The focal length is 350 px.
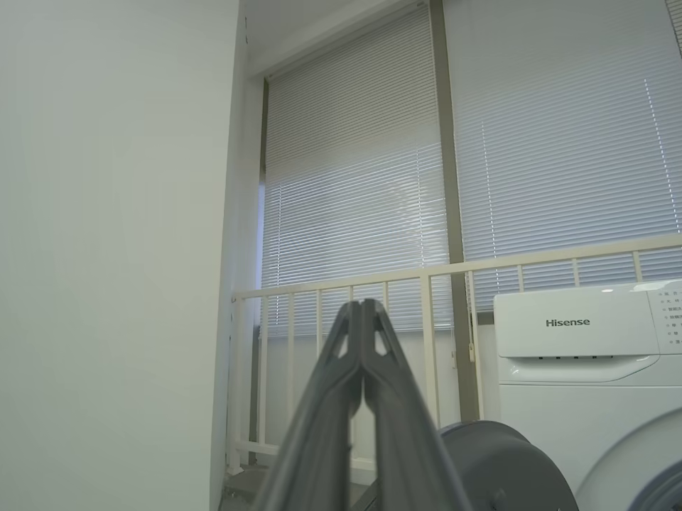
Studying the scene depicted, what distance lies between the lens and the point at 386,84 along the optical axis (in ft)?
5.12

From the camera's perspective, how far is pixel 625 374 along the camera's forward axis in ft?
1.27

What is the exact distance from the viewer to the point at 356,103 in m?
1.63

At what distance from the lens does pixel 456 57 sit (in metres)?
1.41

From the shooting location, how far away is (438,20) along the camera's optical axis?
1471mm

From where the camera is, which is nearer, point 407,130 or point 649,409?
point 649,409

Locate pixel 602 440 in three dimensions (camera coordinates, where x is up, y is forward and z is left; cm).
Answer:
(-22.2, 38.2, -31.0)

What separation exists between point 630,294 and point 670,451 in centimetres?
18.2

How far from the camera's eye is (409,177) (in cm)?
144.7

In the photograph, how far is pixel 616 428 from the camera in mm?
379

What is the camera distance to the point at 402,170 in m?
1.47

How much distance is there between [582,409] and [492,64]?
136.8 centimetres

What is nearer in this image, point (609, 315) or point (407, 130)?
point (609, 315)

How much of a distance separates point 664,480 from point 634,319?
0.603 ft

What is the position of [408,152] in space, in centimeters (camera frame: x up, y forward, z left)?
(44.3, 146.1, -29.2)

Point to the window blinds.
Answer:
(577,141)

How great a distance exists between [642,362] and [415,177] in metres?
1.15
